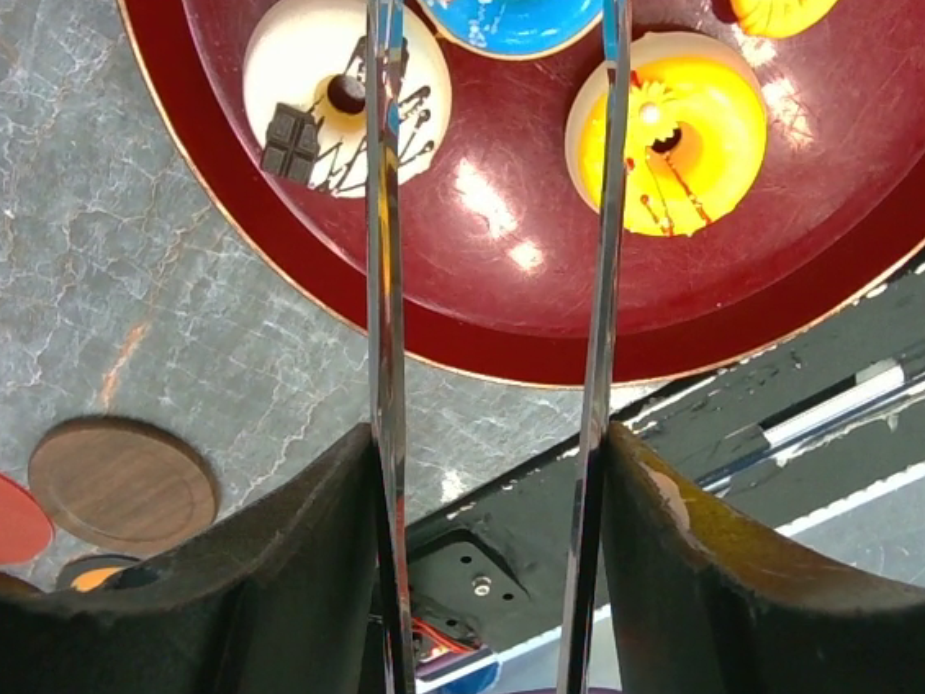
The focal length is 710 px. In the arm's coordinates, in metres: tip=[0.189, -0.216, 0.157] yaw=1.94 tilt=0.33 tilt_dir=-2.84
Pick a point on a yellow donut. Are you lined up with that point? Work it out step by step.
Yellow donut: pixel (696, 120)
Going straight down, the gripper lands at: (480, 193)
Error right in the picture ≈ 0.071 m
Error up in the picture ≈ 0.035 m
Picture right, in the arm's axes = (cos(yaw), sin(yaw)) = (cos(1.94), sin(1.94)) = (-0.361, 0.933)
Picture up, in the arm's axes = (-sin(yaw), cos(yaw)) = (-0.933, -0.361)
Move = error right × picture right + error up × picture up = 0.071 × (-0.361, 0.933) + 0.035 × (-0.933, -0.361) = (-0.058, 0.054) m
Goal = tip + move = (0.189, -0.216) + (-0.058, 0.054) = (0.131, -0.162) m
Length of the move = √((-0.058)² + 0.054²) = 0.079 m
Lined up (within 0.02 m)? 0.079 ≥ 0.02, so no
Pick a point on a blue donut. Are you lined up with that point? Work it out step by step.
Blue donut: pixel (513, 7)
Going straight down, the gripper lands at: (480, 193)
Error right in the picture ≈ 0.010 m
Error up in the picture ≈ 0.069 m
Picture right, in the arm's axes = (cos(yaw), sin(yaw)) = (cos(1.94), sin(1.94)) = (-0.361, 0.933)
Picture up, in the arm's axes = (-sin(yaw), cos(yaw)) = (-0.933, -0.361)
Move = error right × picture right + error up × picture up = 0.010 × (-0.361, 0.933) + 0.069 × (-0.933, -0.361) = (-0.068, -0.016) m
Goal = tip + move = (0.189, -0.216) + (-0.068, -0.016) = (0.121, -0.232) m
Length of the move = √((-0.068)² + (-0.016)²) = 0.070 m
Lined up (within 0.02 m)? 0.070 ≥ 0.02, so no
